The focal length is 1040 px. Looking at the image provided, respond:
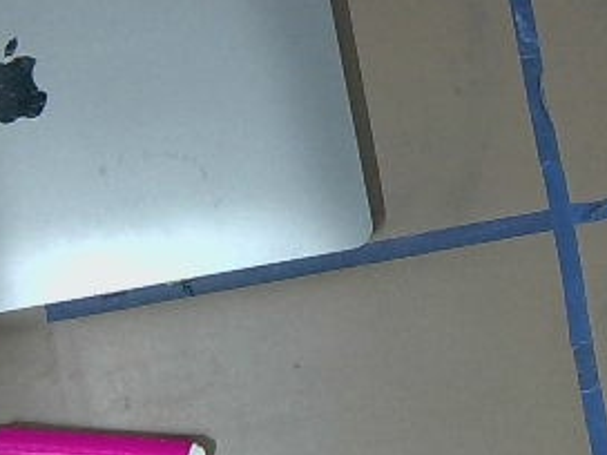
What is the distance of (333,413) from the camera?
50.6 cm

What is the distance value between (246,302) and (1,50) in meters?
0.162

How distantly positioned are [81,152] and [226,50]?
0.084 m

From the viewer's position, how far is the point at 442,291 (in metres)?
0.492

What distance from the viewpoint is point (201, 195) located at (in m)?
0.501

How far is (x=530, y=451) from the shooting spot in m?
0.493

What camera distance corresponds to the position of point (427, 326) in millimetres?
495

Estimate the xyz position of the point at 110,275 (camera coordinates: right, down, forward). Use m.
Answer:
(-0.090, 0.023, 0.512)

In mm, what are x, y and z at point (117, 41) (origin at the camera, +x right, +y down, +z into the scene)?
(-85, -86, 500)

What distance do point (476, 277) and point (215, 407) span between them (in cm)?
14.1

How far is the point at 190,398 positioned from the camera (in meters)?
0.517

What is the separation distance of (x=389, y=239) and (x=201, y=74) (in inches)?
4.57

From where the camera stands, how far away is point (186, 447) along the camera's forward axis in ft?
1.679

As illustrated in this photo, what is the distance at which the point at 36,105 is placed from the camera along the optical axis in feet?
1.669

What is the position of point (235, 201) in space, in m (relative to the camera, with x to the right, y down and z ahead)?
(-0.031, -0.012, 0.499)

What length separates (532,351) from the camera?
1.600ft

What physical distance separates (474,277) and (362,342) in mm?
62

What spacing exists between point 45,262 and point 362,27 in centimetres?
18.6
